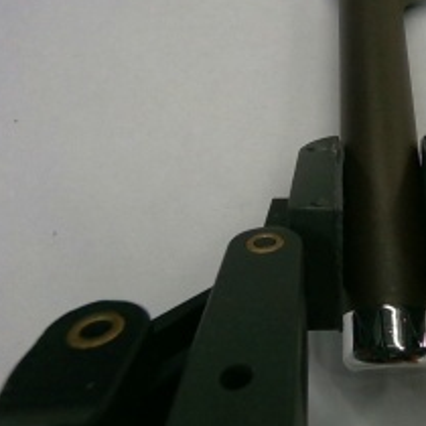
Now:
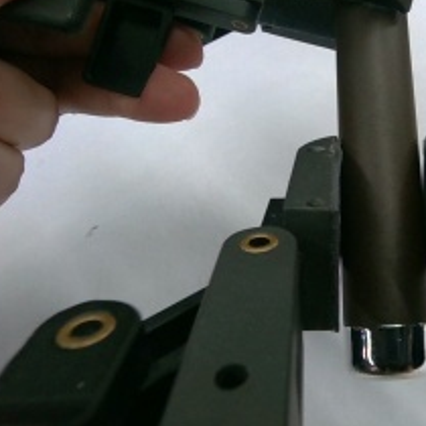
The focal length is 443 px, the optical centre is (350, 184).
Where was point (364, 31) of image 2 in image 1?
moved
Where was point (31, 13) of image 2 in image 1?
out of view
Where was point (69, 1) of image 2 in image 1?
out of view
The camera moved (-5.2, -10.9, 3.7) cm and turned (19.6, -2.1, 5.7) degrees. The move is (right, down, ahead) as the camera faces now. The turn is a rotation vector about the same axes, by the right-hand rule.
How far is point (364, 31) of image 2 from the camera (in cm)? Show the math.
In image 1: it moved, so can't triangulate
Depth ≈ 10.7 cm
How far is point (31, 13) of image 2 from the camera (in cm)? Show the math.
In image 1: out of view, so can't triangulate
Depth ≈ 9.6 cm
